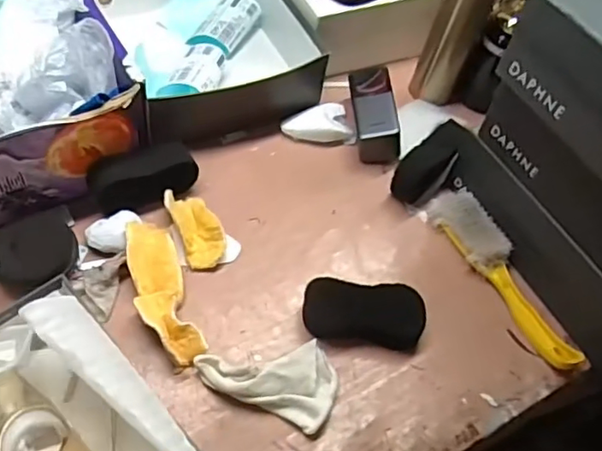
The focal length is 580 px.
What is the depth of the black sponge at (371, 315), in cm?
62.3
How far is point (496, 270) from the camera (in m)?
0.635
